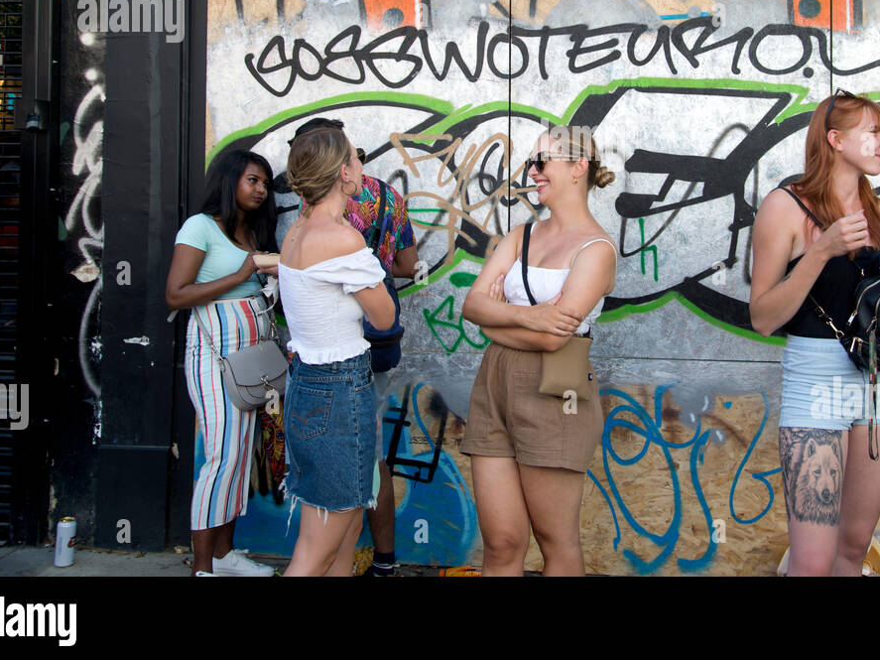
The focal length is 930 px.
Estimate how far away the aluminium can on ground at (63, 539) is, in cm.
456.2
